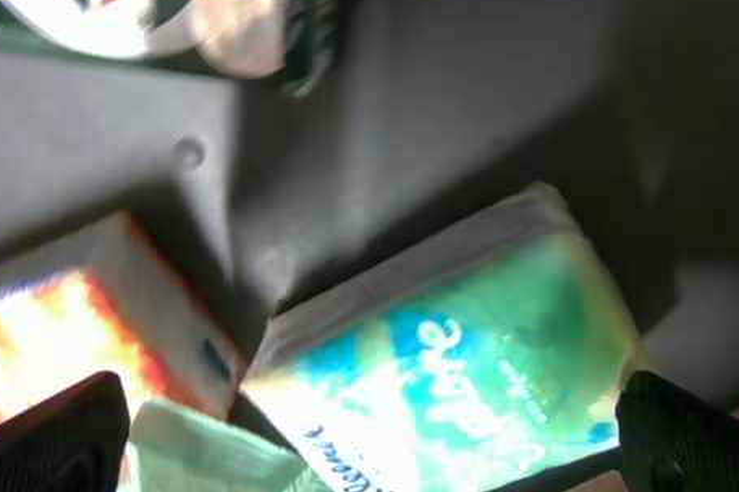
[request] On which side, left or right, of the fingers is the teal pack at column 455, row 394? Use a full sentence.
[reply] With respect to the fingers, the teal pack at column 455, row 394 is located on the right.
